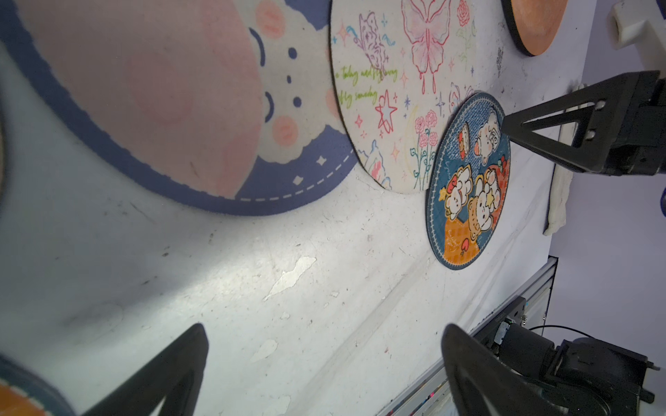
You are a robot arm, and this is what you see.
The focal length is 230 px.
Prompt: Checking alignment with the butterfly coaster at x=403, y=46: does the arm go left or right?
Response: Right

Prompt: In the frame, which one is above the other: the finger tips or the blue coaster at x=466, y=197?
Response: The blue coaster at x=466, y=197

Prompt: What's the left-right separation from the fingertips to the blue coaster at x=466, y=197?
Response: Right: 0.149 m

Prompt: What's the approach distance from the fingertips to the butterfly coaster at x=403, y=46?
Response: Approximately 0.136 m

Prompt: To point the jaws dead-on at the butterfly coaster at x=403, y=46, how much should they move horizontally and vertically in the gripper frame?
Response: Right: 0.054 m and up: 0.107 m

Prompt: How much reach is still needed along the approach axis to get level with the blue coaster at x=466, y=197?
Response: Approximately 0.167 m

